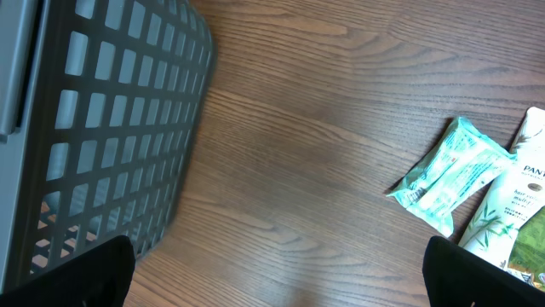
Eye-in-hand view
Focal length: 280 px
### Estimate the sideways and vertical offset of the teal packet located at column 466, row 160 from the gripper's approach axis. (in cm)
21.5 centimetres right, then 6.8 centimetres down

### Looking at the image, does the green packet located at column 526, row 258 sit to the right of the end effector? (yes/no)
Yes

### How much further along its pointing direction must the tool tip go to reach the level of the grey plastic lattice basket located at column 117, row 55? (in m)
About 0.140 metres

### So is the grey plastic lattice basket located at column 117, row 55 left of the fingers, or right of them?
Left

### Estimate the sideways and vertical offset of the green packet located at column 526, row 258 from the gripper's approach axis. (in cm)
28.1 centimetres right, then 16.6 centimetres down

